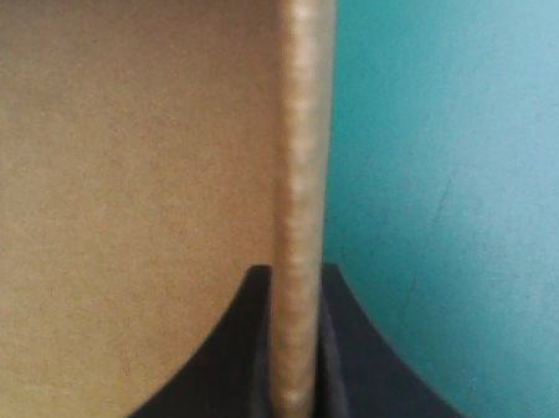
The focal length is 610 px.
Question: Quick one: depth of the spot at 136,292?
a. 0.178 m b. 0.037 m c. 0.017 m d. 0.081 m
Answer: a

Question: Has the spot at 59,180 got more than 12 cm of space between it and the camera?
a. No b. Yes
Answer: b

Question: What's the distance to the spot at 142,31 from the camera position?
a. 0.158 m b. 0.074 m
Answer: a

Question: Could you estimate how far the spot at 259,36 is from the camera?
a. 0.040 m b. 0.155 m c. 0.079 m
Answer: b

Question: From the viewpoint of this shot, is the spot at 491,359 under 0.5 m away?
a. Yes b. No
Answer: a

